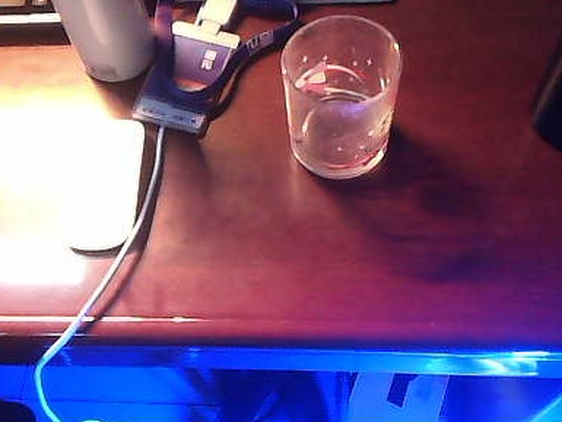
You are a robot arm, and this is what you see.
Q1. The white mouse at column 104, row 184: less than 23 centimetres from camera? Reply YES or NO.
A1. NO

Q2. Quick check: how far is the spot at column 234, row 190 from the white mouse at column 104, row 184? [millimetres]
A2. 97

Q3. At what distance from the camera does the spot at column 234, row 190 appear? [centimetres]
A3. 49.5

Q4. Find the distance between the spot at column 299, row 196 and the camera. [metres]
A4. 0.489

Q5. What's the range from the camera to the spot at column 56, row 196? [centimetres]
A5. 50.0

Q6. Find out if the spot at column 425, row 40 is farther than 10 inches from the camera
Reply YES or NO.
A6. YES

